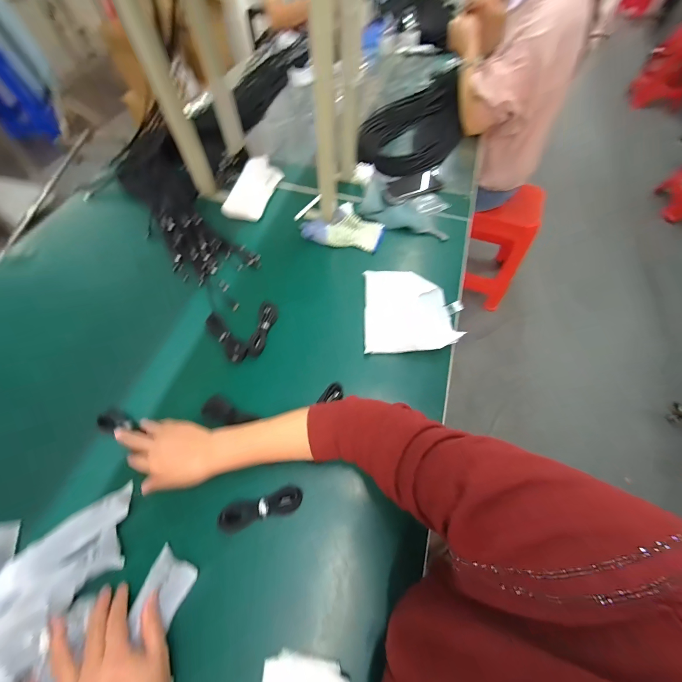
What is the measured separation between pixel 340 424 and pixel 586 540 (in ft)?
0.80

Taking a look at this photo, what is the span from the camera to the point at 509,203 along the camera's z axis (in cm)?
111.7

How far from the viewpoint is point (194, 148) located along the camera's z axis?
2.175 ft

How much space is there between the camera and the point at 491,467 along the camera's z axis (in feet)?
0.71

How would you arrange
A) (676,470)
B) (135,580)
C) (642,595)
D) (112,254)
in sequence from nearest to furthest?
(642,595) < (135,580) < (112,254) < (676,470)

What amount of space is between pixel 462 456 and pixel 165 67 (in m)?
0.83

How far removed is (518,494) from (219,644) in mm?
409

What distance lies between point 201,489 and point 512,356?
57.26 inches

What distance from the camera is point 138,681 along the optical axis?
0.979ft

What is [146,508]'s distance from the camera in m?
0.41

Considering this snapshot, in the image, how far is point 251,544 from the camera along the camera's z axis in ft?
1.31

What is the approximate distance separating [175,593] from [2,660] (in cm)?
15.6

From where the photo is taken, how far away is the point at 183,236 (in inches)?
25.58

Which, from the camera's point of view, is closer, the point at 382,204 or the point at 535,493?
the point at 535,493

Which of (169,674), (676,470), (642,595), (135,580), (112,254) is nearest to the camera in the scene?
(642,595)

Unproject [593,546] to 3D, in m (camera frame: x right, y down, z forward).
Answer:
(0.143, 0.116, 0.162)

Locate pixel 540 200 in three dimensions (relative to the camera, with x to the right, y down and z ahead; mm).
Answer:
(755, -531, 1084)

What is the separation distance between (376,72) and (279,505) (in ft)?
4.84

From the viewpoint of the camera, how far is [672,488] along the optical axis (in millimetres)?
1101

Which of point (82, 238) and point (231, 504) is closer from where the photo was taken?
point (231, 504)

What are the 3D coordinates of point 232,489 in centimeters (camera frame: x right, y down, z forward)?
(-16.1, 22.1, 42.6)

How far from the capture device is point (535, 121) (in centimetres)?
79.6

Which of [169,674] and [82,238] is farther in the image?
[82,238]
